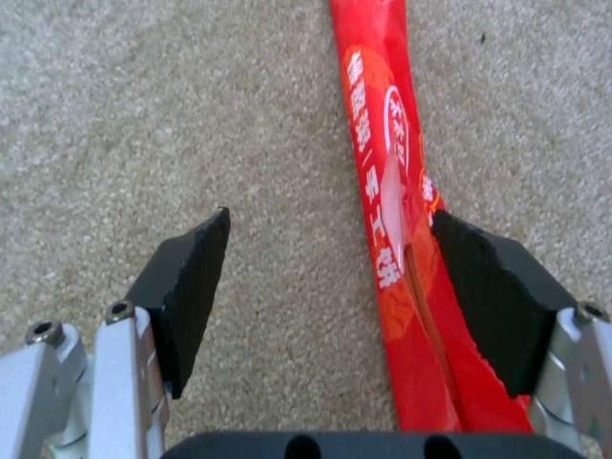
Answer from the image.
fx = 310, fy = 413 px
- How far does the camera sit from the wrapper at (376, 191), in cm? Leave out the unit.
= 14.6
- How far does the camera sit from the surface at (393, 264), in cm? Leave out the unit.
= 13.8
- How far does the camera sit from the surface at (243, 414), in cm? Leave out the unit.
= 13.7
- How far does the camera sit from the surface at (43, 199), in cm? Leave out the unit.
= 15.2
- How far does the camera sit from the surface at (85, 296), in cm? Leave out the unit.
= 14.1
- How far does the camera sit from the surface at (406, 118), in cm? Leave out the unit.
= 15.2
